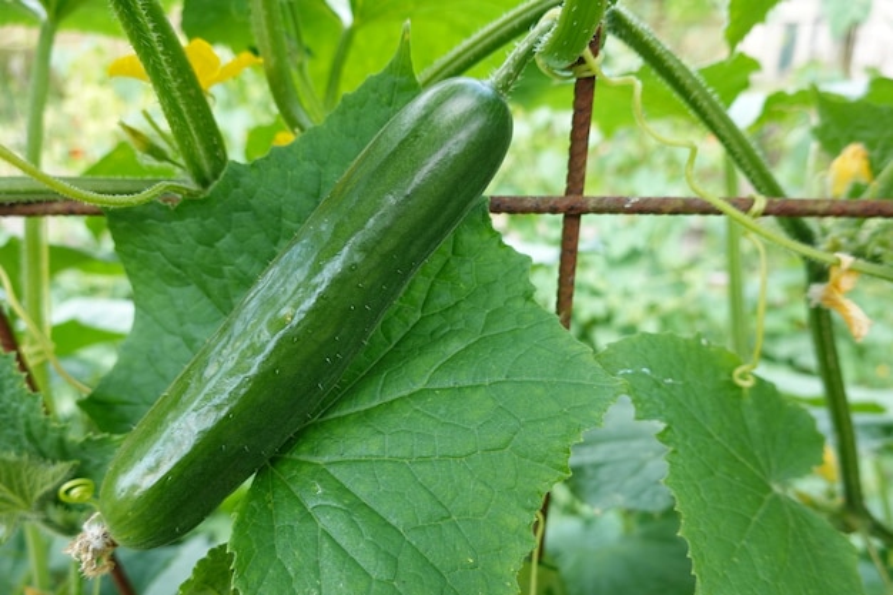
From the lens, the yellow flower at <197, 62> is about forty-two centimetres away.
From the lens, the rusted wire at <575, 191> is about forty centimetres away.
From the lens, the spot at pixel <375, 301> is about thirty-six centimetres away.
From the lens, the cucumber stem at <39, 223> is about forty-eight centimetres away.
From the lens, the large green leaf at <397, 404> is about thirty-seven centimetres away.
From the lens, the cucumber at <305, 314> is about thirty-five centimetres away.
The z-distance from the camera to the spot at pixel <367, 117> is thirty-nine centimetres.
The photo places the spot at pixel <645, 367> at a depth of forty-one centimetres.
